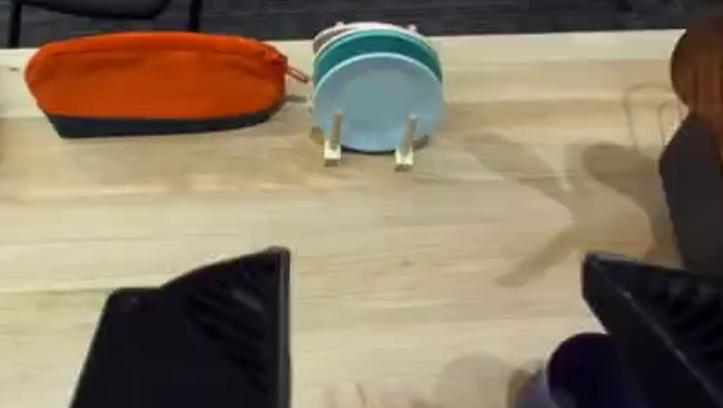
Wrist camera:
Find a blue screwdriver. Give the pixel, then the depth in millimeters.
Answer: No blue screwdriver visible.
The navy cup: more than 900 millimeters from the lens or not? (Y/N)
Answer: N.
